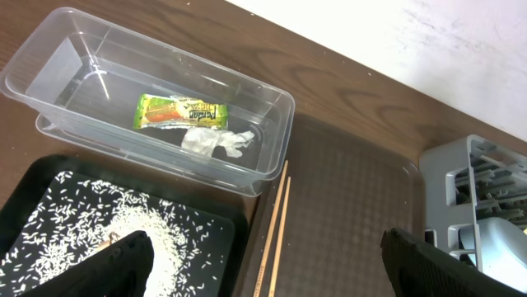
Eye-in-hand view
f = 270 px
| the snack wrapper fingertip range | 35.3 cm |
| fingers to the black tray near (x=50, y=165) forward along the approach axis | 22.8 cm |
| L/R of the black tray near (x=50, y=165) w.r.t. gripper | left |
